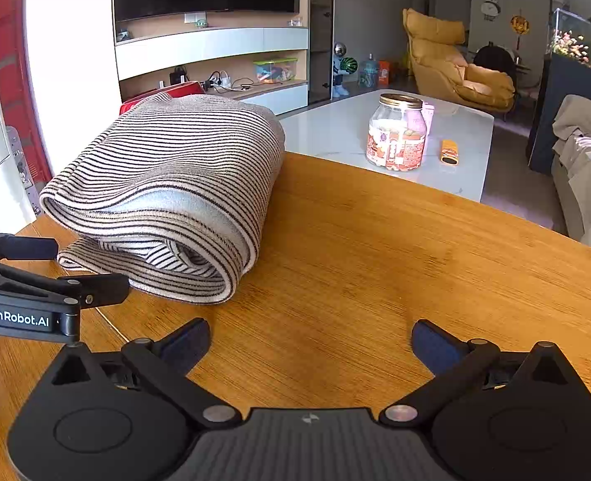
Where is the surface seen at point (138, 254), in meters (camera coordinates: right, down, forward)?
(-0.100, 0.008, 0.178)

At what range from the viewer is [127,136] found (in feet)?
0.652

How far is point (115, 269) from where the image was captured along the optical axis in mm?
178

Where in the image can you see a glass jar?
(398,134)

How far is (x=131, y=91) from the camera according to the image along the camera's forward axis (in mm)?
1542

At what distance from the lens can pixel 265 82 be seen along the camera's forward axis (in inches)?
92.23

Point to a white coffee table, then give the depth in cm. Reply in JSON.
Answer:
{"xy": [348, 134], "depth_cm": 76.9}

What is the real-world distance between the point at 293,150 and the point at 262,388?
1.983ft

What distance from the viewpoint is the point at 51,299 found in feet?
0.329

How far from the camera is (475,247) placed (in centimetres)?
20.8

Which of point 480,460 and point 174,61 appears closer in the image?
point 480,460

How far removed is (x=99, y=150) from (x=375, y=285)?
0.212m

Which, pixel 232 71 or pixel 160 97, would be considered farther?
pixel 232 71

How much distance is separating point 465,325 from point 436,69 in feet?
7.075

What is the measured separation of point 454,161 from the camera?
631 mm

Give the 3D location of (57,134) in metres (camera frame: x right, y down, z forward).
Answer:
(-1.204, -0.542, 1.149)

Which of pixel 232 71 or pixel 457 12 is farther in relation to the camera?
pixel 457 12

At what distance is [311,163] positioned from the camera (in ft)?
1.065

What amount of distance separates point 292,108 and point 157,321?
2596 mm
